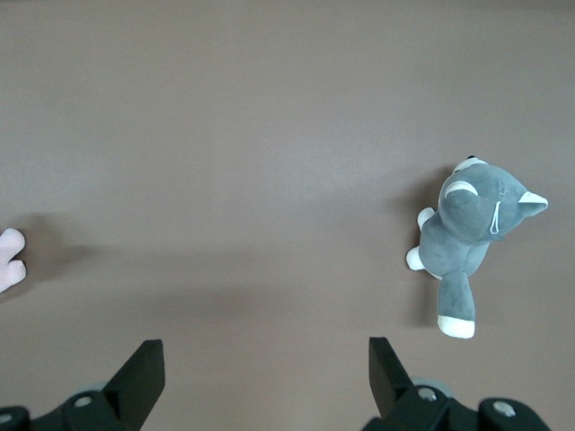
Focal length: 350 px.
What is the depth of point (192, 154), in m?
0.604
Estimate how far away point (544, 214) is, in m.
0.624
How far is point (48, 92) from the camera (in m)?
0.593
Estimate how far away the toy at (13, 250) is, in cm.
58.8
